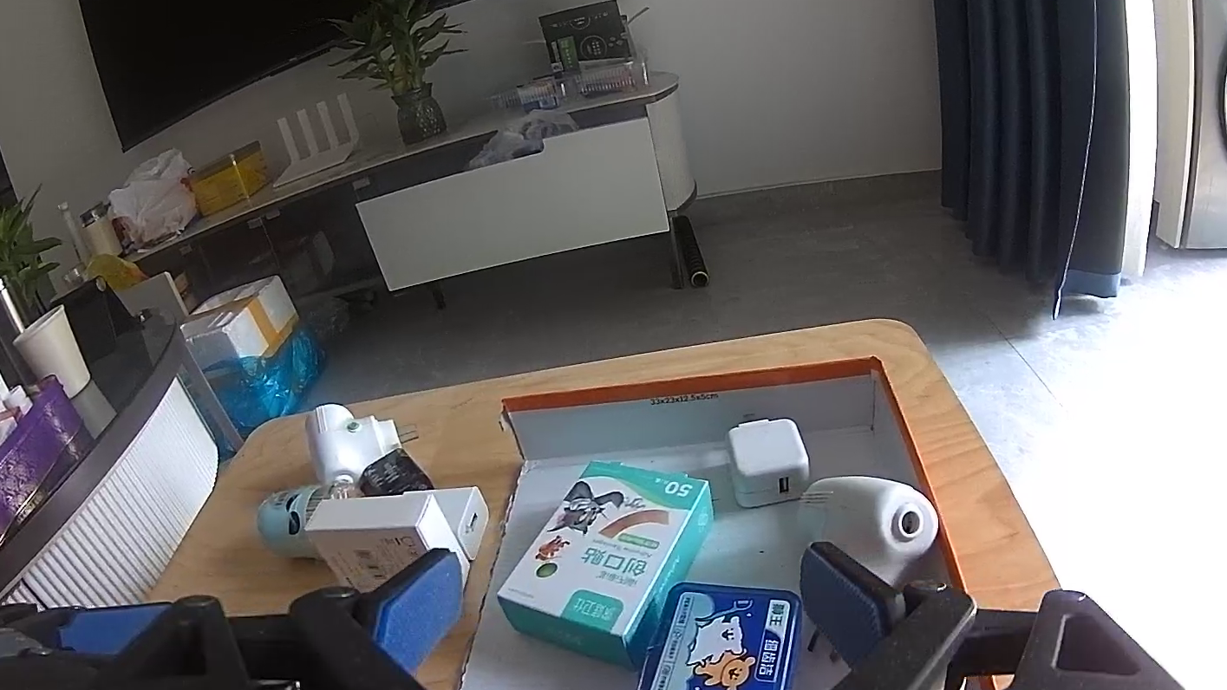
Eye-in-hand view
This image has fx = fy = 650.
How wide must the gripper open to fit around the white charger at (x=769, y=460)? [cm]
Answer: 3.9 centimeters
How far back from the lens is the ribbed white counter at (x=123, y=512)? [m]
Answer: 0.525 meters
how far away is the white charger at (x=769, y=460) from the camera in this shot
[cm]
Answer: 31.4 centimeters
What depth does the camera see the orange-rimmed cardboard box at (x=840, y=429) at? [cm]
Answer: 35.7 centimeters
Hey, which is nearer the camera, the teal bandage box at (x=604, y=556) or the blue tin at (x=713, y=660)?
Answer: the blue tin
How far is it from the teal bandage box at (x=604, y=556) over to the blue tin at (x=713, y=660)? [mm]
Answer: 75 millimeters
